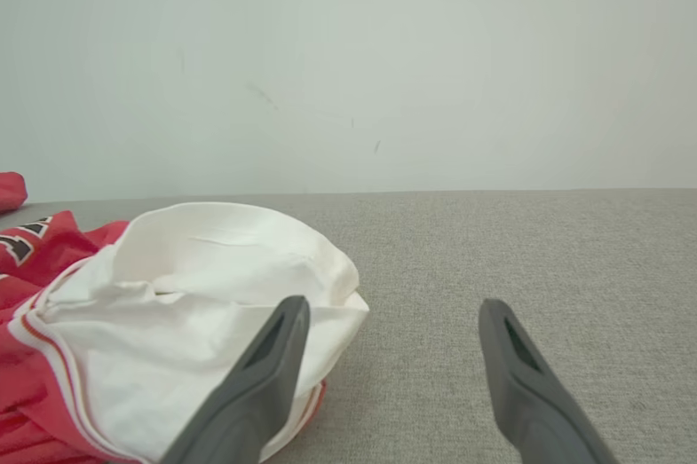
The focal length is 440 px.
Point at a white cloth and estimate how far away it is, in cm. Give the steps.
Location: (149, 316)
Opposite edges: (80, 429), (329, 242)
Apparent size = √((329 − 80)² + (429 − 242)²) = 311 px
Actual size ≈ 11.4 cm
Depth = focal length × actual size / apparent size = 440 × 11.4 / 311 = 16.1 cm
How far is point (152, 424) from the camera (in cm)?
15.0
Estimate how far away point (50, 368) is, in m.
0.166
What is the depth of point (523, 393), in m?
0.079
